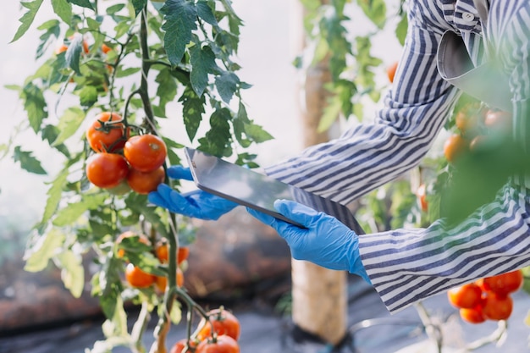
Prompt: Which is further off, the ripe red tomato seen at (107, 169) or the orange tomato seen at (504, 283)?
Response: The orange tomato, I'd say.

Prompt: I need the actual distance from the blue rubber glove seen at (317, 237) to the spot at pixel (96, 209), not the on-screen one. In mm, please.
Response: Just about 379 millimetres.

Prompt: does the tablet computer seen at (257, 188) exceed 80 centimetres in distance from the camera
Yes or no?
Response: Yes

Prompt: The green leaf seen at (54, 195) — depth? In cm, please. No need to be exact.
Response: It's about 132 centimetres away.

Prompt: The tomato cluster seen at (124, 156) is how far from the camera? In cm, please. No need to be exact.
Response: The depth is 126 centimetres.

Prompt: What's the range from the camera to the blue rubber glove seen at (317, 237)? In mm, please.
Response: The camera is 1152 millimetres from the blue rubber glove seen at (317, 237).

